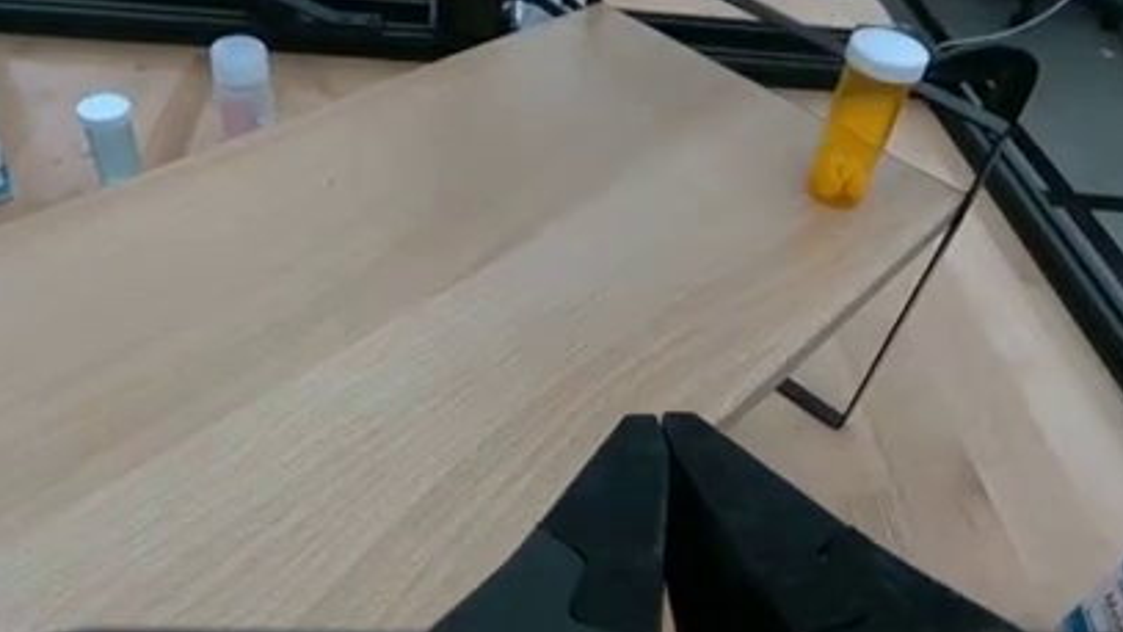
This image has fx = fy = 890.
how far away is the small orange bottle from the camera in this shot
293 mm
The small orange bottle — real length?
65 mm
From this vantage point, how far off is the cap at column 238, row 53?
523 mm
need width of the small orange bottle
24 mm
